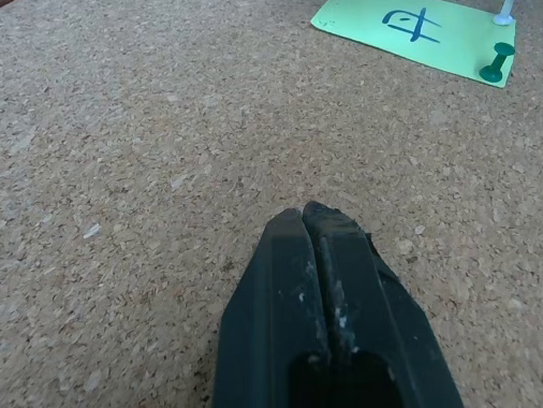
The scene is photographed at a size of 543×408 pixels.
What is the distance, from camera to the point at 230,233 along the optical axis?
0.348ft

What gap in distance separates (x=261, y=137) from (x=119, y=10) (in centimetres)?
9.5

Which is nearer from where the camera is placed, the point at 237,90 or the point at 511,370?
the point at 511,370

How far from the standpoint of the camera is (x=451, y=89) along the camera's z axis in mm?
145

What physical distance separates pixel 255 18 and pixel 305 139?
7.2 cm

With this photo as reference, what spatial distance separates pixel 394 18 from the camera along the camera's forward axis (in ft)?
0.566

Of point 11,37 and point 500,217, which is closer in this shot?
point 500,217

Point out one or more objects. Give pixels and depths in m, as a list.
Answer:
- green pushpin (495, 64): 0.145 m

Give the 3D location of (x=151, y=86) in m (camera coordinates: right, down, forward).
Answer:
(-0.040, -0.039, 0.140)

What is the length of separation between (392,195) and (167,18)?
4.56 inches

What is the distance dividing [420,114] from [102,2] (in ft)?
0.450

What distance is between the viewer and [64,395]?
83 millimetres

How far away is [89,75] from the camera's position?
0.468 ft

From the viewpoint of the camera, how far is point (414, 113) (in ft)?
0.448

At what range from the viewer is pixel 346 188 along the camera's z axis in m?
0.116

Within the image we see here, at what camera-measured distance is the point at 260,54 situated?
0.503 feet

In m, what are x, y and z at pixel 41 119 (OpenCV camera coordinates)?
(-0.071, -0.026, 0.129)

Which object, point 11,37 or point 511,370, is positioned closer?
point 511,370
